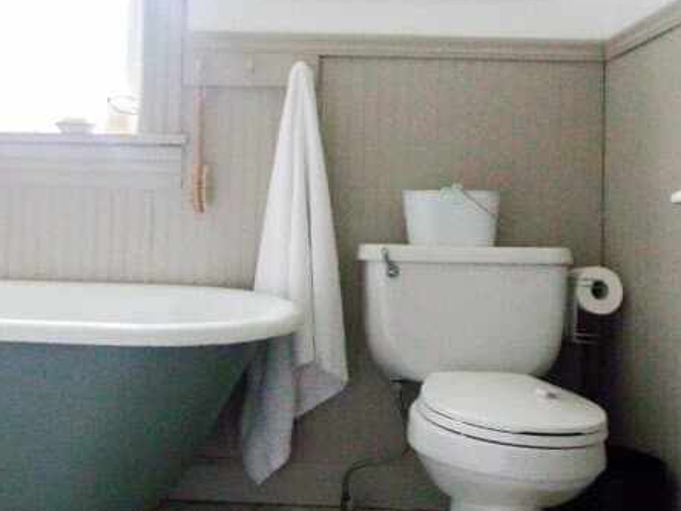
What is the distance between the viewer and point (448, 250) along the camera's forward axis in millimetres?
1672

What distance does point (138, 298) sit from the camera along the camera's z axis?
1.78m

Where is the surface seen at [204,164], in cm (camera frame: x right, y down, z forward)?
(-38, -25, 186)

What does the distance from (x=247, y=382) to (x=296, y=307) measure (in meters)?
0.42

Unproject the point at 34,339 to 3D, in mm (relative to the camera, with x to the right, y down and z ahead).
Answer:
(-536, 146, 1166)

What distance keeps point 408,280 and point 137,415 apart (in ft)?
2.33

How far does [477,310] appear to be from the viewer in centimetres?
169

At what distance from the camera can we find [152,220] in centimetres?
188

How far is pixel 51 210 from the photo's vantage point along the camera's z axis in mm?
1845

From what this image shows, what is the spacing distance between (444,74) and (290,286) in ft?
2.38

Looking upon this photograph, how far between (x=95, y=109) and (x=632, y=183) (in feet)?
4.79

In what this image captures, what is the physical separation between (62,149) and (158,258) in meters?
0.41

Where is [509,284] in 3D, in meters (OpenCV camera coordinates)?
(0.38, 0.06, 1.69)

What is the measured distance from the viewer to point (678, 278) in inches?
64.2

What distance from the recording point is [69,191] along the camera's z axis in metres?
1.85

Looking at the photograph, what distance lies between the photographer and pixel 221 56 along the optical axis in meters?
1.86

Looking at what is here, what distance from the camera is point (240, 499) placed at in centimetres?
192

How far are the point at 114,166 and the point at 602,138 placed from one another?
4.40ft
